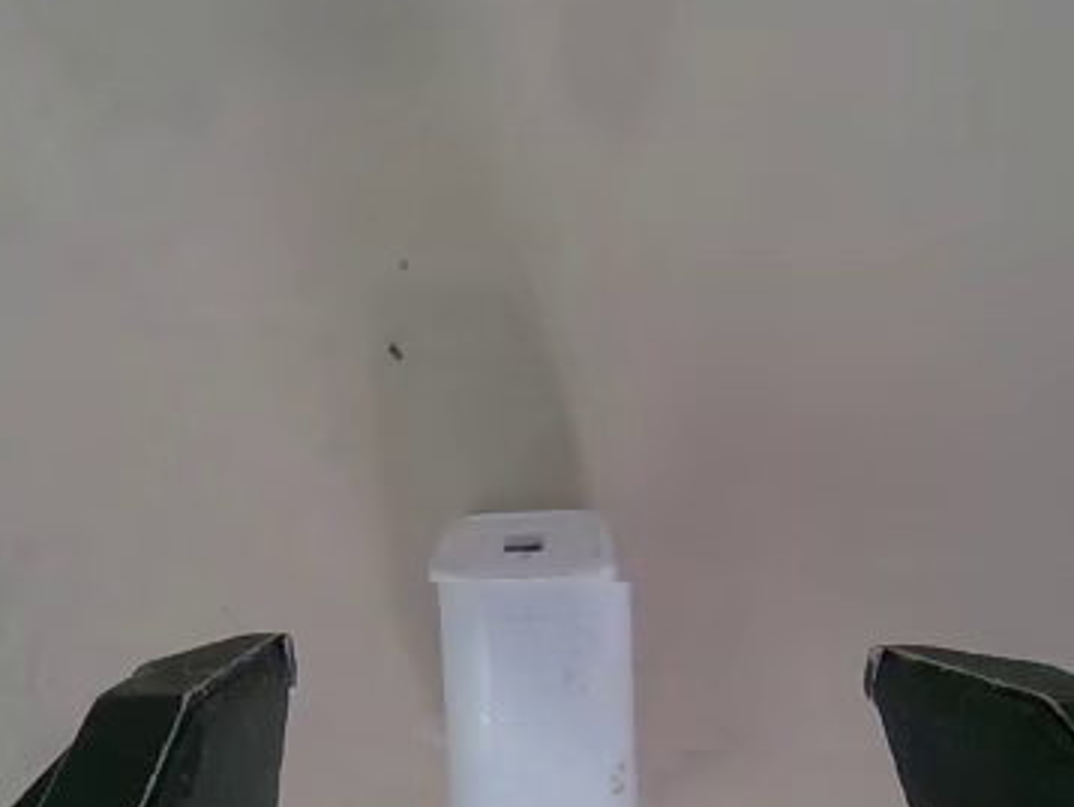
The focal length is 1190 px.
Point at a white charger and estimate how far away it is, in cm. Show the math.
Pixel: (541, 724)
Opposite edges: (448, 754), (633, 739)
Apparent span = sqrt((633 - 448)**2 + (754 - 739)**2) = 186 px
Physical span ~ 2.3 cm
Distance = focal length * physical span / apparent span = 1190 * 2.3 / 186 = 14.7 cm
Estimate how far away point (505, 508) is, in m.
0.166
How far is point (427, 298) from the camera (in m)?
0.158
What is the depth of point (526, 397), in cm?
16.2
